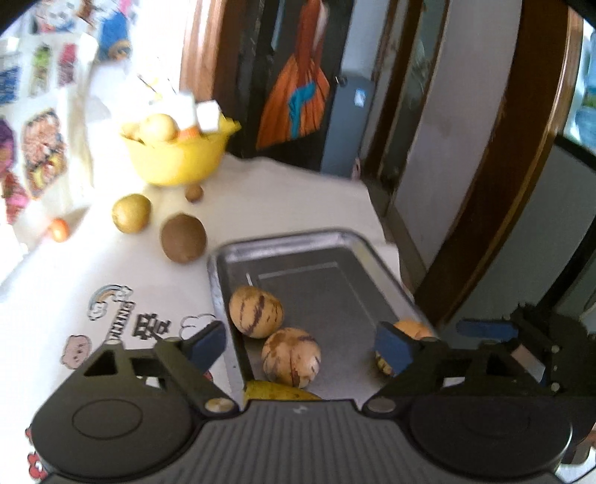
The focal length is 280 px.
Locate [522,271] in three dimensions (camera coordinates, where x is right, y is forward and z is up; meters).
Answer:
(0.612, 0.579, -0.035)

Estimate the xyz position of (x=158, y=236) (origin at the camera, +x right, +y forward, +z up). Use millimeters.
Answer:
(-187, 328, 30)

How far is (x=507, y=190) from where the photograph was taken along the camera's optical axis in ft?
2.059

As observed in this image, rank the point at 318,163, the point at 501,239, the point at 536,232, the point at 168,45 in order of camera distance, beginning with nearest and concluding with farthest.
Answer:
the point at 168,45
the point at 536,232
the point at 501,239
the point at 318,163

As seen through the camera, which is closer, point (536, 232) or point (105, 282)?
point (105, 282)

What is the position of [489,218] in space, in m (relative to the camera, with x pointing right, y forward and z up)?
(0.597, 0.718, 0.128)

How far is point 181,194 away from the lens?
0.415 m

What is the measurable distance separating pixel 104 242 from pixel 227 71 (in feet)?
1.575

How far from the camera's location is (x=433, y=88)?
1.164 metres

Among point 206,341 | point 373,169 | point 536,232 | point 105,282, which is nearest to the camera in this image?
point 206,341

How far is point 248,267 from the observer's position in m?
0.312

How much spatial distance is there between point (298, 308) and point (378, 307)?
0.088m

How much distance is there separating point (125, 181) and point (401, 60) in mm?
2223

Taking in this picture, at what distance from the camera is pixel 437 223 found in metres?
1.144

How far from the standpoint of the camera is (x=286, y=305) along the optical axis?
27.8 centimetres

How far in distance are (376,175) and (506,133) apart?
173.3 centimetres

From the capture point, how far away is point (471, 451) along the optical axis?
0.037m

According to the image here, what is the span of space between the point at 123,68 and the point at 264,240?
1.327 feet

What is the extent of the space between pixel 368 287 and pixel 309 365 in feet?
0.476

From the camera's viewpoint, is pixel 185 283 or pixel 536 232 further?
pixel 536 232

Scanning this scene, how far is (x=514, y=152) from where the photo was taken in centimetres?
58.7

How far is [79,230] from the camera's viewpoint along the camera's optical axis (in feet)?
0.991
